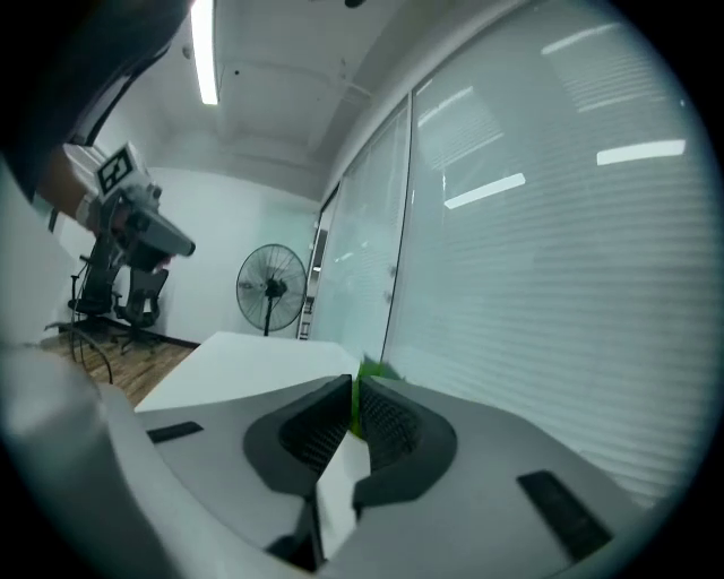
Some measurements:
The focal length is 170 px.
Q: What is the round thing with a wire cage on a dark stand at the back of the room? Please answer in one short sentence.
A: It is a standing electric fan.
Q: How far do you reckon the surface at (260, 309) is from the spot at (373, 371)? Report lengths in millimetres. Return JSON.
A: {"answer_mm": 1609}
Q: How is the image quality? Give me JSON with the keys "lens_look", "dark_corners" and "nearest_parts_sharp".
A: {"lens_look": "wide-angle fisheye", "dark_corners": true, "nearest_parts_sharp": false}
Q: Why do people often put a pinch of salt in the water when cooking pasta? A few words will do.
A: To season the pasta
Q: Say whether the surface at (460, 368) is located less than 100 millimetres from the camera that shot this. Return JSON.
A: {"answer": false}
Q: Guess how far the spot at (373, 371) is from the lens. Report lengths in millimetres. Return JSON.
A: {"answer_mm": 235}
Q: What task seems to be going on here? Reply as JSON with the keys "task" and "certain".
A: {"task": "a gripper seems to be holding or handling a small white and green item near a white table", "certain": false}
Q: How far away does the surface at (474, 158) sit from the point where this was shot? Report lengths in millimetres. Return JSON.
A: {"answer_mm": 363}
